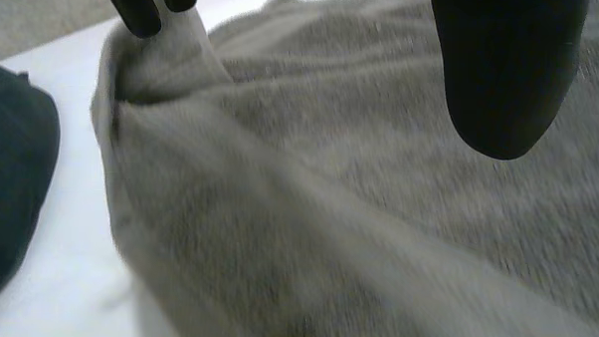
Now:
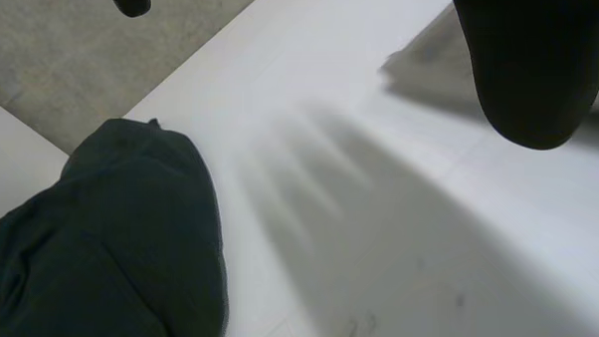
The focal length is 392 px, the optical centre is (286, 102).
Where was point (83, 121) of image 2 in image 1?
out of view
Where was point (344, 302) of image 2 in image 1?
[133, 267]
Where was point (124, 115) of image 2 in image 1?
out of view
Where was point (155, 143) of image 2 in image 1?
[12, 92]
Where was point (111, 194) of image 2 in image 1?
out of view
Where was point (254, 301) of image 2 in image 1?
[52, 257]
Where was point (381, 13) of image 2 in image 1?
hidden
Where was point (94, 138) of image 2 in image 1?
out of view
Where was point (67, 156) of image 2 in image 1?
out of view
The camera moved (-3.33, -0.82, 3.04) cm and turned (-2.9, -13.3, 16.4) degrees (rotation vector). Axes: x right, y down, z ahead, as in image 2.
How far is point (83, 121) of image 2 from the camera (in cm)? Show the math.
In image 1: out of view, so can't triangulate
Depth: about 66.1 cm
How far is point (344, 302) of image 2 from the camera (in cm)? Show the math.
In image 1: (133, 267)
Lens distortion: small
Corrected for the turn = (133, 267) rotated by (2.9, 13.3, -16.4) degrees = (277, 259)
Disparity in x = 277 - 344 = -67 px
Pixels from centre = 277 - 286 = -9 px
Depth = (focal length * move right - pixels from centre * move ahead) / disparity = (392 * (-3.33) - (-9) * 3.04) / (-67) = (-1305.36 - (-27.36)) / (-67) = -1278 / (-67) = 19.1 cm
